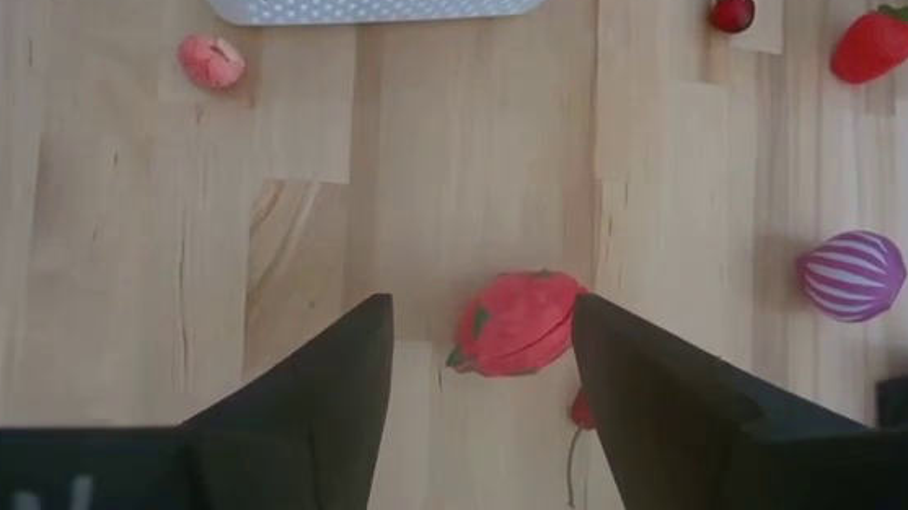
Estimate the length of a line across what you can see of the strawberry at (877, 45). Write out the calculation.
Actual size ≈ 3.7 cm
Endpoints: (859, 18), (892, 67)
Size in pixels = √((892 - 859)² + (67 - 18)²) = 59 px
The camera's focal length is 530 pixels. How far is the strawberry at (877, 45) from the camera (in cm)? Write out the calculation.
Distance = focal length × actual size / size in pixels = 530 × 3.7 / 59 = 33.2 cm
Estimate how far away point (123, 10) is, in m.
0.25
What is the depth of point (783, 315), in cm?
33.1
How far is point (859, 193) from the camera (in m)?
0.35
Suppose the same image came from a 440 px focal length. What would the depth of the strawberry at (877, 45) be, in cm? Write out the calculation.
Distance = focal length × actual size / size in pixels = 440 × 3.7 / 59 = 27.6 cm
